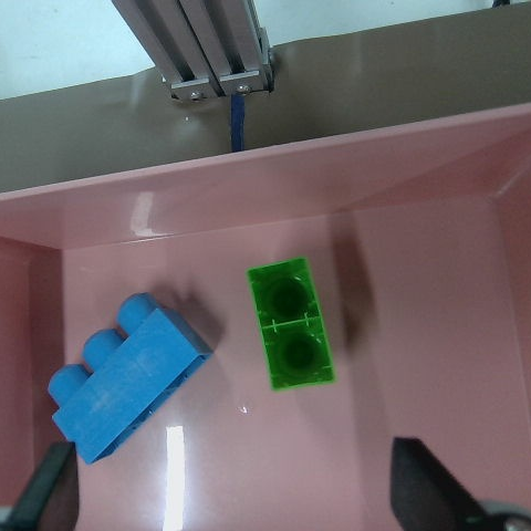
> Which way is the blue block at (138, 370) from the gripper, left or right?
left
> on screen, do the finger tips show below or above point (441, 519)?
above
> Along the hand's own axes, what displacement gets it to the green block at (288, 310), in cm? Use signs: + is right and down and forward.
3.8, -2.1, 11.8
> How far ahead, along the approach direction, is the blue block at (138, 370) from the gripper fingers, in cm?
13.8
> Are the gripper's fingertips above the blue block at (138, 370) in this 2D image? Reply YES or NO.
NO
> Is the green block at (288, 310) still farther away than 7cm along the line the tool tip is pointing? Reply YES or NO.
YES
